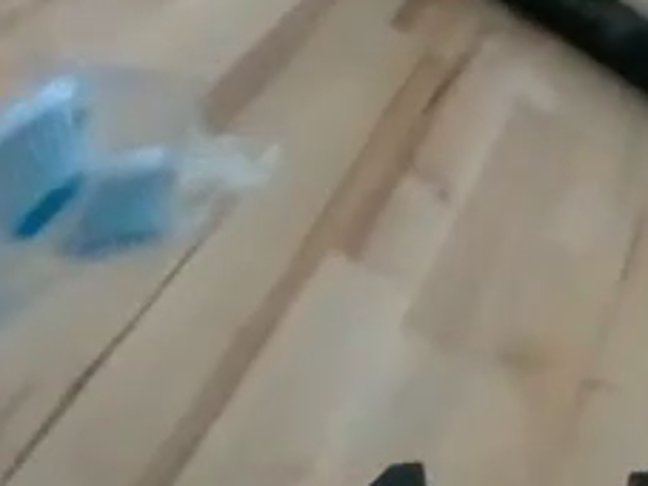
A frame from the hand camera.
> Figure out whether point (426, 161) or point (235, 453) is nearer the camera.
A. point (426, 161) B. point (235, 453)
B
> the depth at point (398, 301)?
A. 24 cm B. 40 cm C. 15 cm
B
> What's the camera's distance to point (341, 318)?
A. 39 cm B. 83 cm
A
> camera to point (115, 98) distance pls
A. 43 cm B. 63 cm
A
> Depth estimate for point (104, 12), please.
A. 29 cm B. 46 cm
B
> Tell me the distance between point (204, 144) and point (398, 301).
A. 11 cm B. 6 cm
A
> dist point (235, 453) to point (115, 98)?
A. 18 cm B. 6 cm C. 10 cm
A
